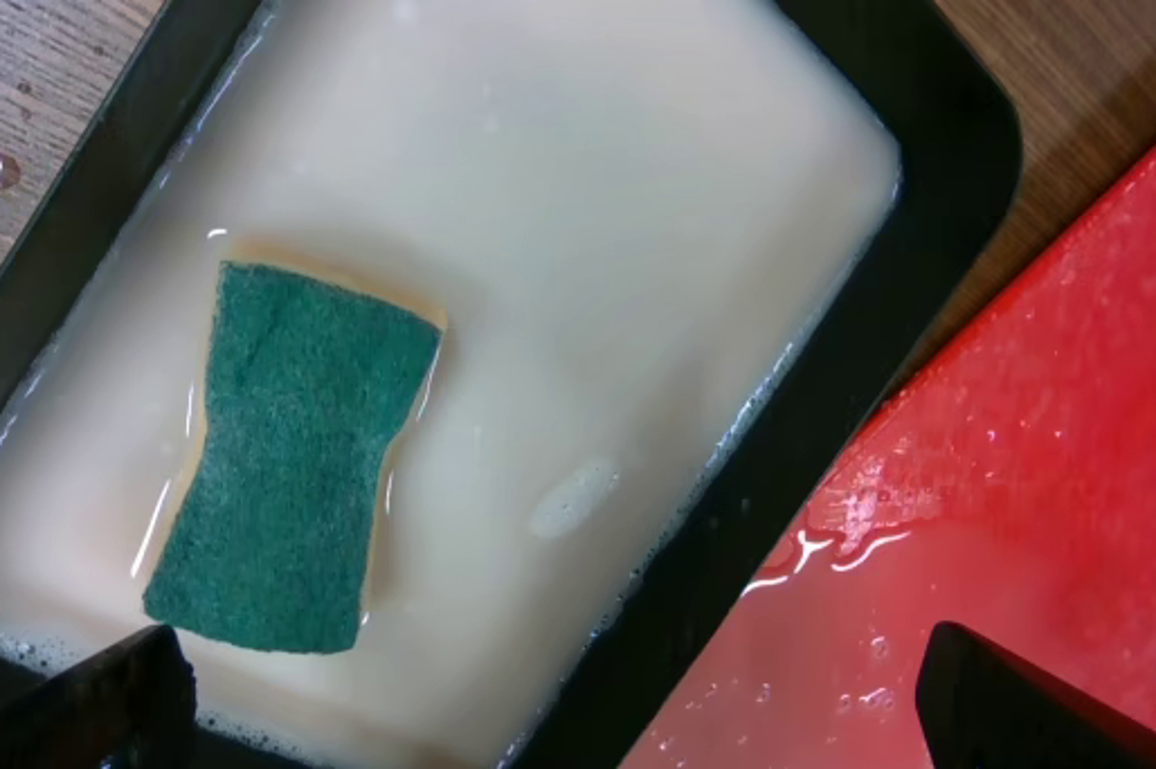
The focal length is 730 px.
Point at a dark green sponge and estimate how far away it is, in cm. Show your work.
Location: (322, 356)
Opposite edges: (240, 643), (335, 287)
Size in the image = sqrt((335 - 240)^2 + (643 - 287)^2) = 368 px
True size: about 9.1 cm
Distance from the camera = focal length * true size / size in the image = 730 * 9.1 / 368 = 18.1 cm
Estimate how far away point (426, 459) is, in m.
0.205
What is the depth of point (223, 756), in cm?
20.6
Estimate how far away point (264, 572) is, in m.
0.176
